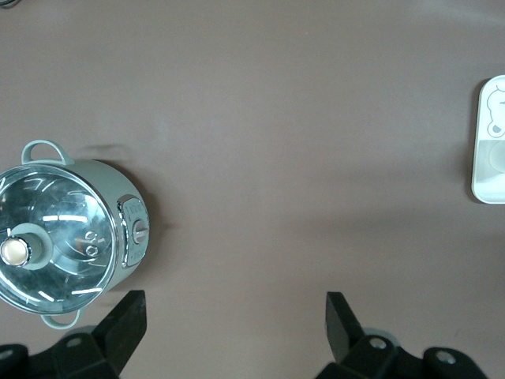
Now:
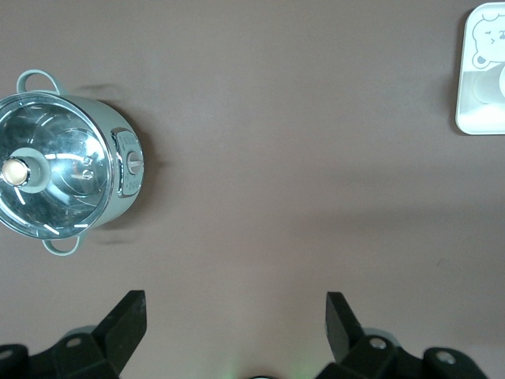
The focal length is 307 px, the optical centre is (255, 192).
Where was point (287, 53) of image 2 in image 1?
[299, 117]
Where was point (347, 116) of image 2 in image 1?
[360, 182]
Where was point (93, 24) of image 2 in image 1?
[102, 85]
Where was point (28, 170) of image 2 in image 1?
[29, 249]
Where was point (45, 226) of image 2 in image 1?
[45, 298]
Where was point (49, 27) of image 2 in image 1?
[57, 87]
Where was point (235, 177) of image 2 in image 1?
[243, 241]
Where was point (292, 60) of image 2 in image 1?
[304, 125]
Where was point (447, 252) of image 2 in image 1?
[464, 322]
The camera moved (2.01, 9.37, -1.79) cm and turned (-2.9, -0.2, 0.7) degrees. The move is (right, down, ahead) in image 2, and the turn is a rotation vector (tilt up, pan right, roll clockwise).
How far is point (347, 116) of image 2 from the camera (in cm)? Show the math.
Match in image 1: (360, 182)
Lens distortion: small
Corrected for the turn = (360, 182) rotated by (2.9, 0.2, -0.7) degrees = (361, 165)
Parallax in y = 165 - 116 = 49 px
Pixels from centre = 165 - 192 = -27 px
Depth = (focal length * move down - pixels from centre * move ahead) / parallax = (307 * 9.37 - (-27) * (-1.79)) / 49 = (2876.59 - 48.33) / 49 = 2828.26 / 49 = 57.7 cm
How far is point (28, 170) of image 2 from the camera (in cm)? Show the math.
Match in image 1: (29, 249)
Lens distortion: small
Corrected for the turn = (29, 249) rotated by (2.9, 0.2, -0.7) degrees = (33, 236)
Parallax in y = 236 - 170 = 66 px
Pixels from centre = 236 - 192 = 44 px
Depth = (focal length * move down - pixels from centre * move ahead) / parallax = (307 * 9.37 - 44 * (-1.79)) / 66 = (2876.59 - (-78.76)) / 66 = 2955.35 / 66 = 44.8 cm
